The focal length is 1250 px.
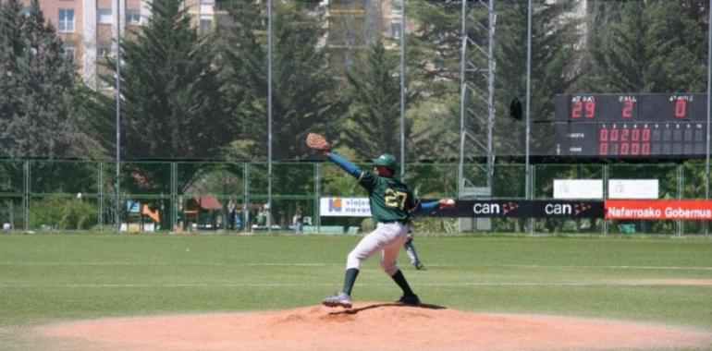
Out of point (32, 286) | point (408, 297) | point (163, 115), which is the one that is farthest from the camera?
point (163, 115)

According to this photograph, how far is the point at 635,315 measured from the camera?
16.5 metres

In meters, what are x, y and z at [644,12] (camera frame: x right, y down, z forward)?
(16.20, -9.15, 69.88)

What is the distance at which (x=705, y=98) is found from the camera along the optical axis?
149ft

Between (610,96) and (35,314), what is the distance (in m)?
33.1

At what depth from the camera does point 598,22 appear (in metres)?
79.6

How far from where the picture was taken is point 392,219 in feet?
46.9

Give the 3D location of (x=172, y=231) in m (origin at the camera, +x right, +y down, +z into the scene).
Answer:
(-7.61, 2.32, 51.72)

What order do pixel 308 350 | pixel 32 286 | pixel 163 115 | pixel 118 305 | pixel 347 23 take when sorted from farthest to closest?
pixel 347 23 → pixel 163 115 → pixel 32 286 → pixel 118 305 → pixel 308 350

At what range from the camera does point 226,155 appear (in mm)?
67125

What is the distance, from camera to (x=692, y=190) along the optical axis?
5216cm

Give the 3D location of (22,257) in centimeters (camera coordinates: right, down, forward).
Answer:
(-816, 200, 3050)

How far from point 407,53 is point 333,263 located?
46.5m

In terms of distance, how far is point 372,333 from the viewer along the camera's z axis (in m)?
13.3

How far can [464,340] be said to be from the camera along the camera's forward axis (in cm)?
1298

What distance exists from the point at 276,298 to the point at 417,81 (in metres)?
60.8

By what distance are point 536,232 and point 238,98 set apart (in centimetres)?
2196

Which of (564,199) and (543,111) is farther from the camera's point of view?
(543,111)

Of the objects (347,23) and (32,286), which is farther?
(347,23)

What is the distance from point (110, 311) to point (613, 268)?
14.5 meters

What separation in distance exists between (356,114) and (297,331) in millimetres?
56111

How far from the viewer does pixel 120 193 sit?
53125 millimetres

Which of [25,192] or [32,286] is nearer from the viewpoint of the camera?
[32,286]
